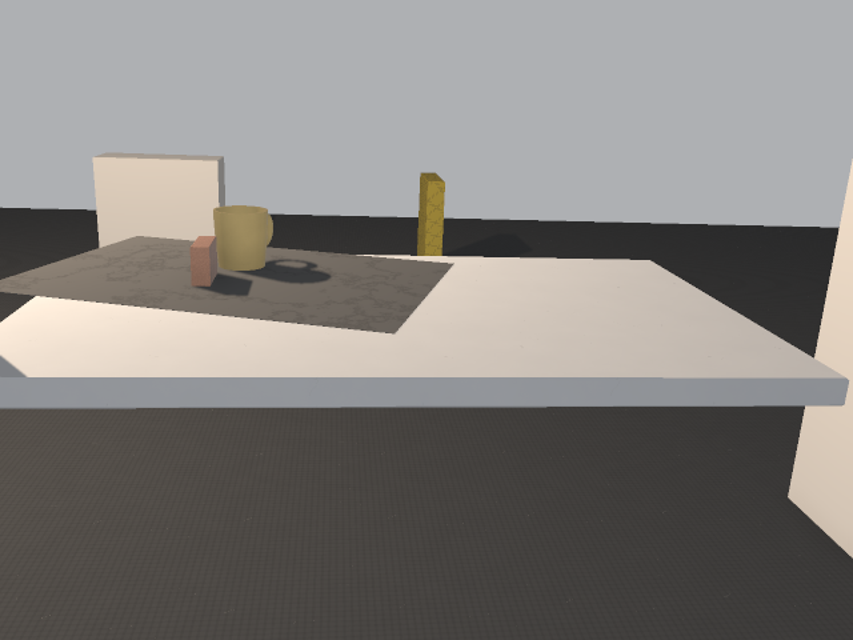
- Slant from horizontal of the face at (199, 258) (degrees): 90°
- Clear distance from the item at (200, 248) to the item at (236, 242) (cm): 2 cm
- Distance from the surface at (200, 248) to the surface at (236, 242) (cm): 9 cm
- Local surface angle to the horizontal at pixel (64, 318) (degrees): 0°
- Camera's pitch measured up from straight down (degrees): 73°
